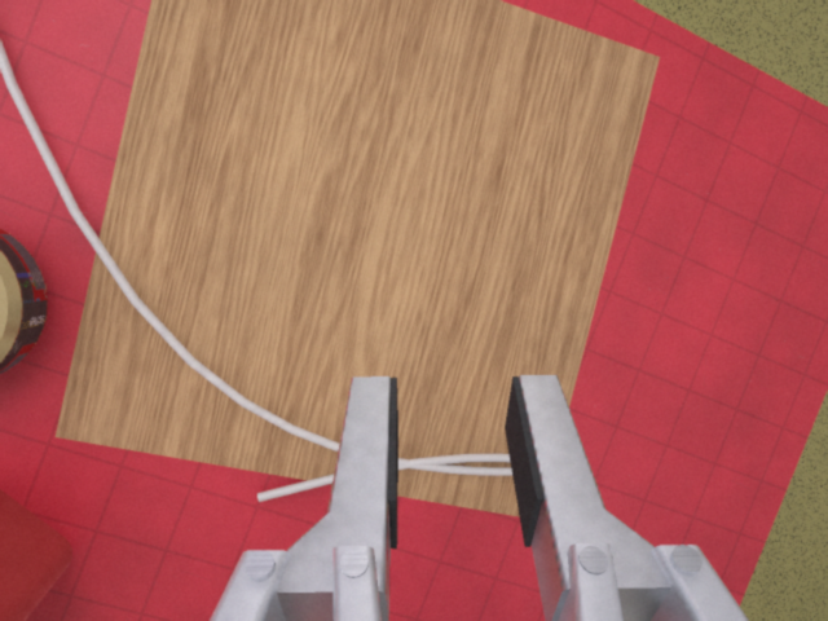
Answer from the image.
<question>Distance, please: fingertips to point x=104, y=108.</question>
<answer>0.266 metres in a straight line.</answer>
<question>Are the gripper and point x=352, y=251 aligned to within 0.05 metres?</question>
<answer>No.</answer>
<question>How far must the fingertips go to be at point x=330, y=446?</question>
<answer>0.208 metres away.</answer>
<question>If the gripper moves 0.07 metres in the direction it points, is it still short of point x=352, y=251, or not?</question>
<answer>Yes.</answer>
